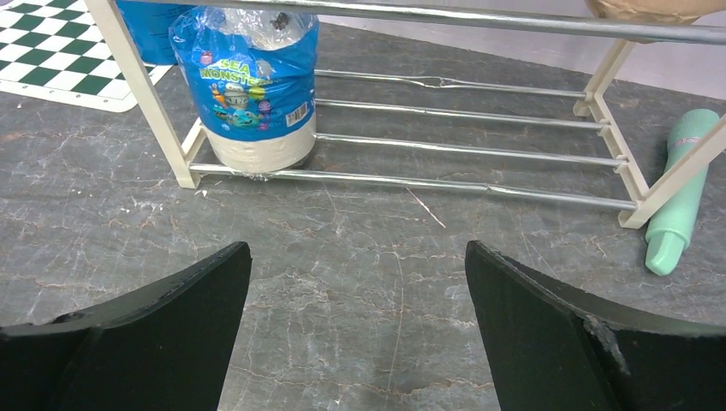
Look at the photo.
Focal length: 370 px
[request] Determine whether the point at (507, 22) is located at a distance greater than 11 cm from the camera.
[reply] yes
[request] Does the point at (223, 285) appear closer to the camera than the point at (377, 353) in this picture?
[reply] yes
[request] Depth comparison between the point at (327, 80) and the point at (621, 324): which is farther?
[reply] point at (327, 80)
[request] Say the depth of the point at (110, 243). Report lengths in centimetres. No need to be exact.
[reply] 33
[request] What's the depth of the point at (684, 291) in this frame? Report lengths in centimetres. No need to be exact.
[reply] 32
